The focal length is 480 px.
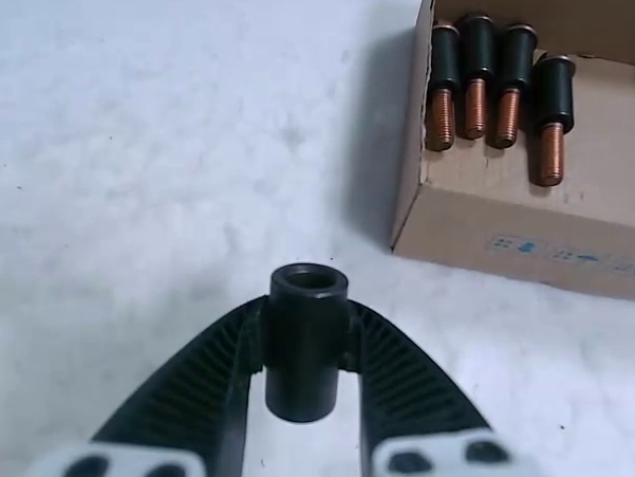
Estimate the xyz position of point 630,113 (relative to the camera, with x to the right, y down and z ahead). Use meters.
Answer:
(0.161, -0.064, 0.243)

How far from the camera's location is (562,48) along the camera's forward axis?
253 mm

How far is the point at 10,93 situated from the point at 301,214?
0.536ft

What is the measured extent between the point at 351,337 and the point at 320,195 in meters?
0.105

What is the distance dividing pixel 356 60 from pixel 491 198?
5.53 inches

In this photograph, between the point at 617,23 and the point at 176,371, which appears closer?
the point at 176,371

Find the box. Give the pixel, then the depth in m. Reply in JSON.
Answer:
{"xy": [533, 234], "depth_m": 0.162}

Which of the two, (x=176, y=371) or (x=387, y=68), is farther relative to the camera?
(x=387, y=68)

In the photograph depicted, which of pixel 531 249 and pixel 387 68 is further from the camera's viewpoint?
pixel 387 68

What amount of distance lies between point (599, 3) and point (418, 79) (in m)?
0.106

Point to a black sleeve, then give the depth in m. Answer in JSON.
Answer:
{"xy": [304, 340], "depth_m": 0.118}

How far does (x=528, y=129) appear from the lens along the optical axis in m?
0.225

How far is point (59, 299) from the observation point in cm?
19.1

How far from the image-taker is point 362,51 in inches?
10.28

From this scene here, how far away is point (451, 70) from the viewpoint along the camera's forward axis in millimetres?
221

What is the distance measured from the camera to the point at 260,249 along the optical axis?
20.2 centimetres

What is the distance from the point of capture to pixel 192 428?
0.085m

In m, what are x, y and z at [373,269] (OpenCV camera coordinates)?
(0.023, 0.013, 0.198)

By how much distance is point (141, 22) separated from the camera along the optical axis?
0.886 ft
